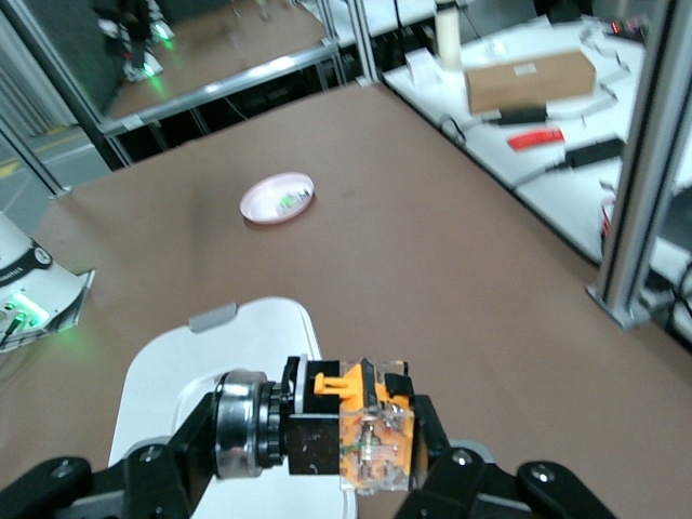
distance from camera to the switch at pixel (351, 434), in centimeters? 13.2 centimeters from the camera.
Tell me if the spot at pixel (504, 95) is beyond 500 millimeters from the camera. Yes
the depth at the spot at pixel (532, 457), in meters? Around 0.474 meters.
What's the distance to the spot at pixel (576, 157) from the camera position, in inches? 33.6 inches.
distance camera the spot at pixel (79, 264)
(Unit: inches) Somewhere near 41.2 inches.
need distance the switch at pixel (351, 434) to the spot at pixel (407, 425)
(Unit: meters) The distance is about 0.018 meters.
